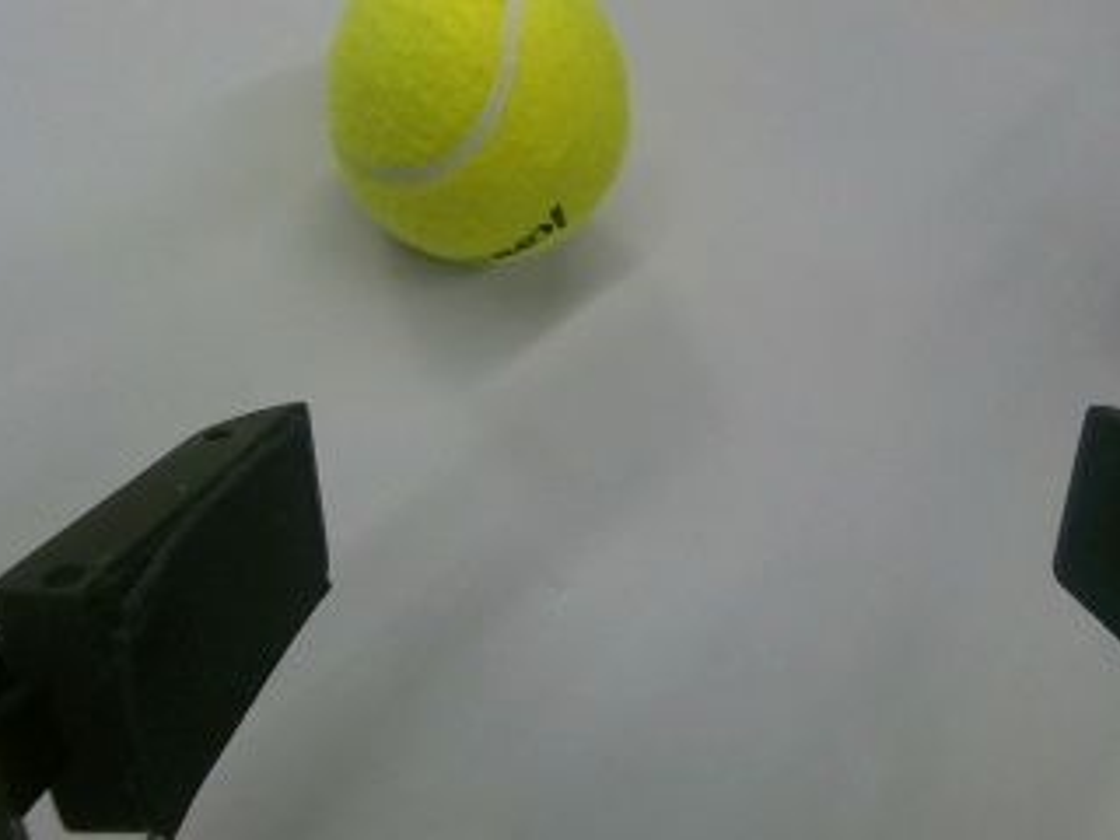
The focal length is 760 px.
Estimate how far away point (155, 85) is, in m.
0.191
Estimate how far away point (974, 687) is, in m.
0.177
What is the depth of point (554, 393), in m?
0.182
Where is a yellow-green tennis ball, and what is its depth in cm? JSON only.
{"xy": [477, 82], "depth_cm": 13.8}
